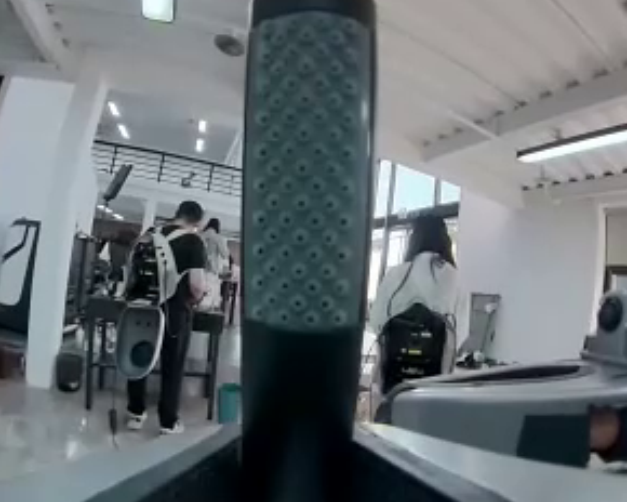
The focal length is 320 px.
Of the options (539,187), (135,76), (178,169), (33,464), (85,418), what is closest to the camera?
(33,464)

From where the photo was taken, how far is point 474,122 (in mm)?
2840

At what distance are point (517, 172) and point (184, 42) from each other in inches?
154.38

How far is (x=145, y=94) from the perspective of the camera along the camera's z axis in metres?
2.484

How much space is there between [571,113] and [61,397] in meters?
4.423

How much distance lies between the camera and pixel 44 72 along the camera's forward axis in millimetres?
2158

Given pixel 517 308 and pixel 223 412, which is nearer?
pixel 223 412

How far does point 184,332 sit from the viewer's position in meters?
1.838

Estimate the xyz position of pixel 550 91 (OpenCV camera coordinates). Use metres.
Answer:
(1.836, -1.238, 2.129)

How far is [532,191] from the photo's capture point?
4.141m

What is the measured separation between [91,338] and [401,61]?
3041 millimetres

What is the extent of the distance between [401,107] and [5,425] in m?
3.925

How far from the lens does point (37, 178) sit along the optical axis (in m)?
2.573

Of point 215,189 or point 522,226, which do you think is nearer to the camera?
point 522,226

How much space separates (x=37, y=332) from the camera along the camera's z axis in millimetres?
2023

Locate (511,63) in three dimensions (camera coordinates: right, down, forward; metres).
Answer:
(1.396, -1.317, 1.968)

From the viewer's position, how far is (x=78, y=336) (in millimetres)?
2584

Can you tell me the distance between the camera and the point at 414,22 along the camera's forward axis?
1824mm

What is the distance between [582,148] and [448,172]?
1567 millimetres

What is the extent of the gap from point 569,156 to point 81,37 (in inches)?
190.13

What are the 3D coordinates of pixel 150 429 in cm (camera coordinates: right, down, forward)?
(-111.0, 122.5, 189.1)

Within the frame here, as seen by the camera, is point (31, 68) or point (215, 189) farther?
point (215, 189)

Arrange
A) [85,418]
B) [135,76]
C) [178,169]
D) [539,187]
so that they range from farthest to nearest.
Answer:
[178,169] > [539,187] > [135,76] > [85,418]
